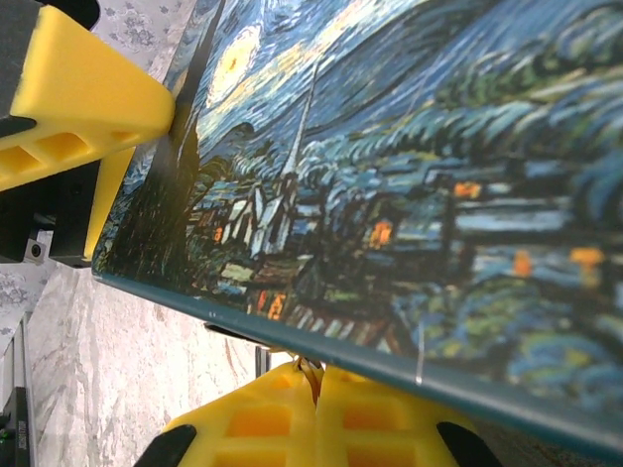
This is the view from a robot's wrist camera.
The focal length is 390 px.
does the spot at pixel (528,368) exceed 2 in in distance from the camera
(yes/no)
No
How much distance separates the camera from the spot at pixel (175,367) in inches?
8.4
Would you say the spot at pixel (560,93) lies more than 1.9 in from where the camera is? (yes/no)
No
